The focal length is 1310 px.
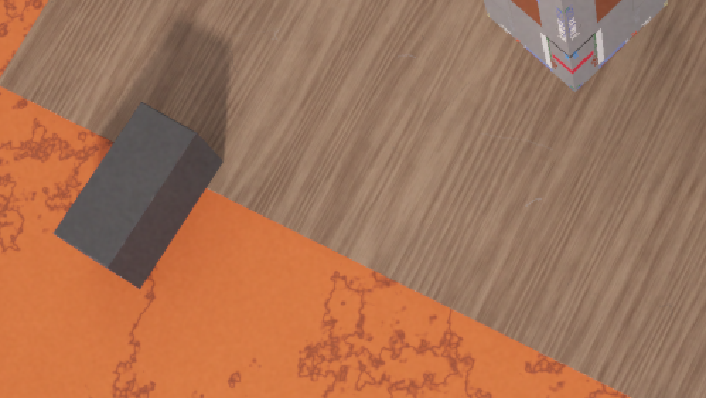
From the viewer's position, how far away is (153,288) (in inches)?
26.53

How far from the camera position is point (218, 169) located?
683 mm

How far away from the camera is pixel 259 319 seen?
656mm

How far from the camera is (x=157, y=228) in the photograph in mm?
657

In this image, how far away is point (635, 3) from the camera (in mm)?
625

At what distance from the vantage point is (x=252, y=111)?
2.264 ft
